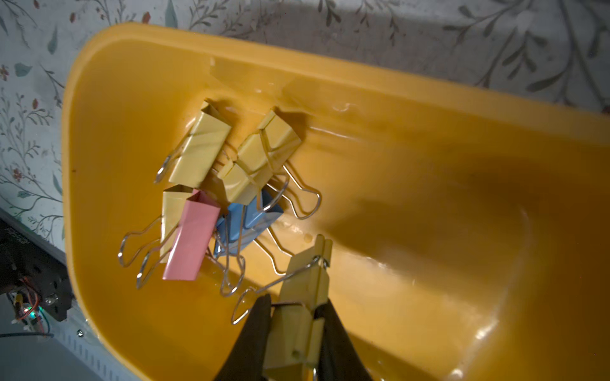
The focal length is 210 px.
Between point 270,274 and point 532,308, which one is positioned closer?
point 532,308

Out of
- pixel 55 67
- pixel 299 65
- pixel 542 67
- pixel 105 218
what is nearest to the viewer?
pixel 299 65

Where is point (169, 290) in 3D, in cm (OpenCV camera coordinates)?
(-9.5, 7.3, 16.1)

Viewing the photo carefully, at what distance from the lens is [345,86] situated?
0.202ft

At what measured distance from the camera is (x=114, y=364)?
0.251 metres

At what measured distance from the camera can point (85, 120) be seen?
107 millimetres

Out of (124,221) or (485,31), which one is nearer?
(485,31)

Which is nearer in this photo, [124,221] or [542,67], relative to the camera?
[542,67]

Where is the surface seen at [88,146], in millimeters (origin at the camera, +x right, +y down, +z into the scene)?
(-108, -20, 112)

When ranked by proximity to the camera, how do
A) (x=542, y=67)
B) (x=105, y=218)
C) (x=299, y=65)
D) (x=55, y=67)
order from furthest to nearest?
(x=55, y=67) → (x=105, y=218) → (x=542, y=67) → (x=299, y=65)

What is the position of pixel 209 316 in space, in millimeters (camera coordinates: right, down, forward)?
(-63, 89, 156)

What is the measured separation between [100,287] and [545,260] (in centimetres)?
24.1

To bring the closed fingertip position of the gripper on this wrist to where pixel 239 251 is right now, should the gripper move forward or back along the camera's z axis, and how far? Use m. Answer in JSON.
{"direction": "forward", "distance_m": 0.053}

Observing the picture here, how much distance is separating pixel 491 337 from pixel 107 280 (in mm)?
225

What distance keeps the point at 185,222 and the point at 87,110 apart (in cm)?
7.0

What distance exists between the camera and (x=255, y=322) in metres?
0.076

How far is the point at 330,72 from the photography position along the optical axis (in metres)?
0.060

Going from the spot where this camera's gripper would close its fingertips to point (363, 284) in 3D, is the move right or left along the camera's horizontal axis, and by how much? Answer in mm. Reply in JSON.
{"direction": "right", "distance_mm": 42}

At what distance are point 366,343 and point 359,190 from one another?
0.317ft

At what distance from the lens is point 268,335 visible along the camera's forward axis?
7.6cm

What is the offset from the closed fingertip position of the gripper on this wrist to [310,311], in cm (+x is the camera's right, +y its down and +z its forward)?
(0.5, -0.9, -1.9)

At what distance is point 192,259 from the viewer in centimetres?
14.1

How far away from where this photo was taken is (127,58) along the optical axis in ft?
0.306

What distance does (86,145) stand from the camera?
0.111m

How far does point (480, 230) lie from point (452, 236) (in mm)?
13

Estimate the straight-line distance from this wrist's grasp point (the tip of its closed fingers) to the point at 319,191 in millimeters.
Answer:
62

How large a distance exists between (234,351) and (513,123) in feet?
0.304
